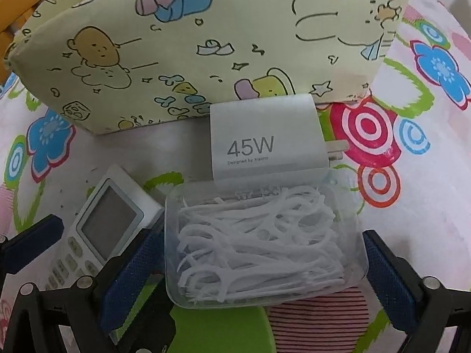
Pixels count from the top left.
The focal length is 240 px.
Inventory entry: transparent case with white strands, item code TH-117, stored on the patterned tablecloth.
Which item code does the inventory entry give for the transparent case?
The inventory entry gives the item code TH-117.

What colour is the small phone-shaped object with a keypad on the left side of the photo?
The phone-shaped object is white with a grey screen.

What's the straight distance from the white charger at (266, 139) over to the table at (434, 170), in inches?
4.7 in

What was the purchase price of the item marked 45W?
The photo cannot show its price.

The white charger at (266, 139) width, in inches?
2.1 in

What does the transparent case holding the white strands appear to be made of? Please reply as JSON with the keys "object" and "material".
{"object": "transparent case", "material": "clear plastic"}

